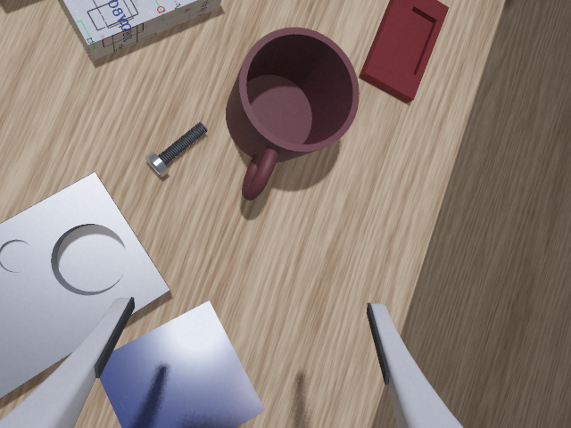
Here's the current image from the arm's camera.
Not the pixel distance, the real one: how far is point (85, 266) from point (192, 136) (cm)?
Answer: 12cm
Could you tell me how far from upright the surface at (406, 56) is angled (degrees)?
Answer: 90°
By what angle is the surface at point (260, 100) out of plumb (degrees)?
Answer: 90°
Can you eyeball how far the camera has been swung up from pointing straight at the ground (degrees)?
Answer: 16°
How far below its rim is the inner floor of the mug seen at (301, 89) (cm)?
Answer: 7cm
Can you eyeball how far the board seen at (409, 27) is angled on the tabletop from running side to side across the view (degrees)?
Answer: 67°
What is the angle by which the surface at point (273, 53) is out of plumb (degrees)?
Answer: 3°
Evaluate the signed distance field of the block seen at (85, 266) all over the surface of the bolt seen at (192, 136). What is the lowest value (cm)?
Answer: 3cm
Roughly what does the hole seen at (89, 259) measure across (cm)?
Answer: 5cm
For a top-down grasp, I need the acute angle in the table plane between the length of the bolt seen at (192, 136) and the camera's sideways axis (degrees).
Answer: 42°
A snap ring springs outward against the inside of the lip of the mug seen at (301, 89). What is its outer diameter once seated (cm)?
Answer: 7cm
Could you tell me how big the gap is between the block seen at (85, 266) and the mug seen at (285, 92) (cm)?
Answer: 8cm
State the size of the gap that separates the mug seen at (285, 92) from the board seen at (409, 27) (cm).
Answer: 5cm
